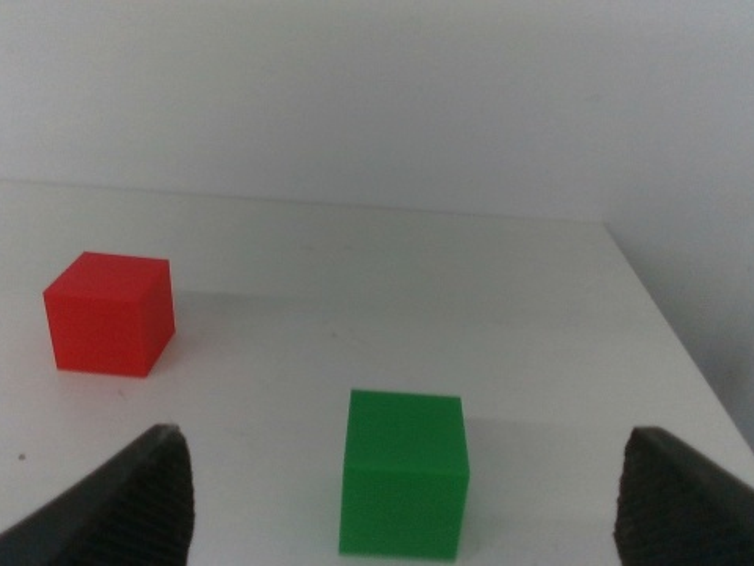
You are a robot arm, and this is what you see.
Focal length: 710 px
- To get to the red cube at pixel 109,297 in this view, which way must the green cube at pixel 406,445 slide, left or right?
= left
- Would the fingertips end up beyond the red cube at pixel 109,297 if the gripper moved forward exactly 0.13 m? True or false?
= false
- is the red cube at pixel 109,297 down or up from the green cube at pixel 406,445 in the frame
= up
